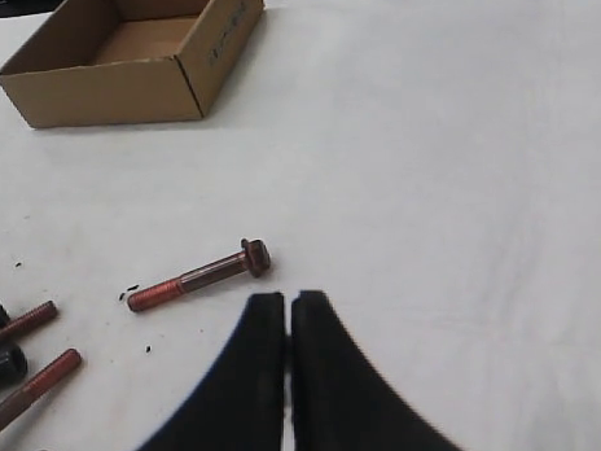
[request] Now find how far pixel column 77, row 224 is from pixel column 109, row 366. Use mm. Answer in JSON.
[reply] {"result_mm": 112}
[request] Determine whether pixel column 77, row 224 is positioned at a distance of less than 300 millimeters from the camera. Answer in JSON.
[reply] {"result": false}
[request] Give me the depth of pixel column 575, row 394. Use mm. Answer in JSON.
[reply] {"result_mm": 244}
